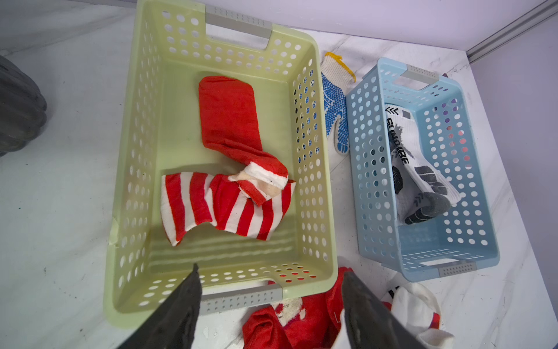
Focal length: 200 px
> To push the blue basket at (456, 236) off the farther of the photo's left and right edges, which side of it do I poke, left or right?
Right.
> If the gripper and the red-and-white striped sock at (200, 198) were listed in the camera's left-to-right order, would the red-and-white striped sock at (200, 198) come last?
No.
